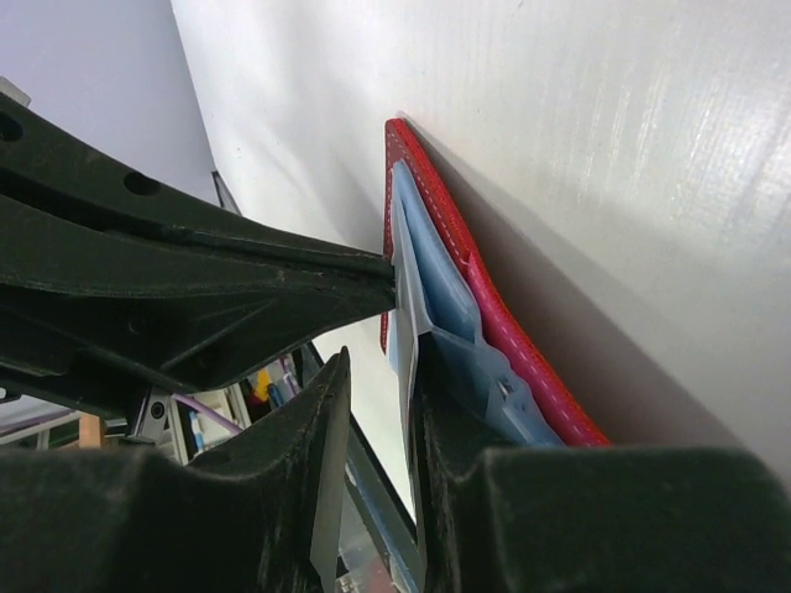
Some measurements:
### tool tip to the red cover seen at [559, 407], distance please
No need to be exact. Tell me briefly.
approx 0.07 m

